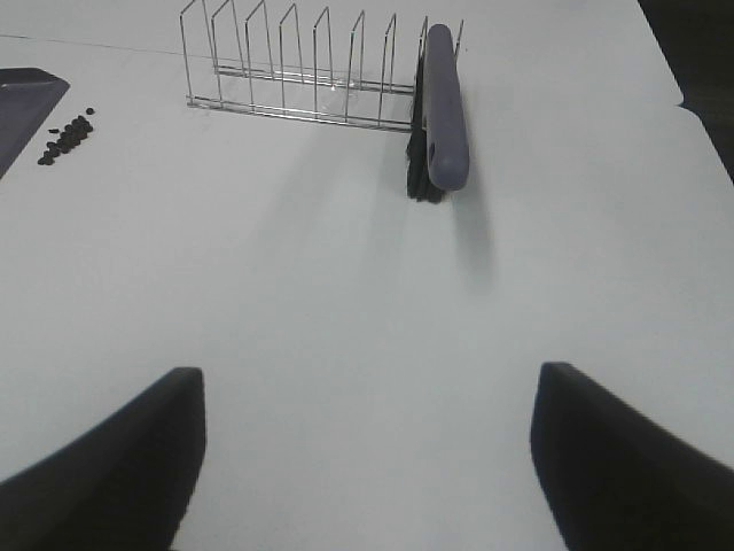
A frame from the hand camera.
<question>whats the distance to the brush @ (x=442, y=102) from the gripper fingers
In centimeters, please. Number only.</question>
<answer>37.0</answer>
